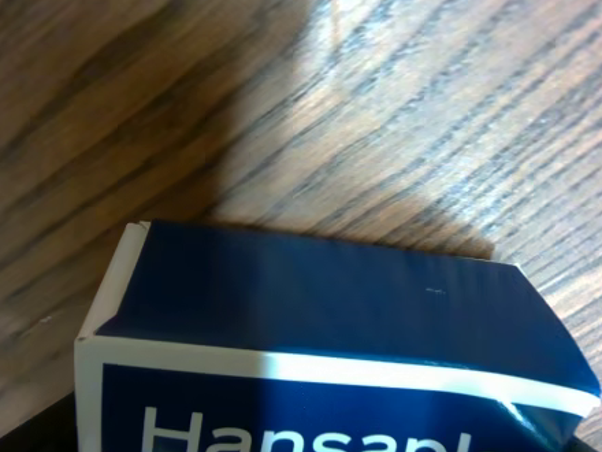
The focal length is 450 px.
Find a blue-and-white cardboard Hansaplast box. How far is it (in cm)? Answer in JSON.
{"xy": [333, 345], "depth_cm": 5.8}
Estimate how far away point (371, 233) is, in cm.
9.0
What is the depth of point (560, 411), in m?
0.06
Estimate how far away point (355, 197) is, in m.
0.09
